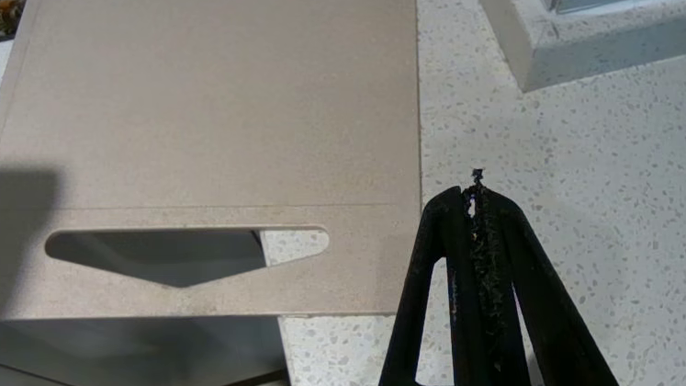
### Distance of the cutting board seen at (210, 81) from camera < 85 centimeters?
yes

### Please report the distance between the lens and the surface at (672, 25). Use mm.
331 millimeters

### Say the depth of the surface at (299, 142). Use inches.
13.8 inches

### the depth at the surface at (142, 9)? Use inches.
16.0 inches

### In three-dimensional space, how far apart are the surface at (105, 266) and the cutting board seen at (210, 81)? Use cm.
12.4 centimeters

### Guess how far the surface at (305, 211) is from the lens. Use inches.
13.0 inches

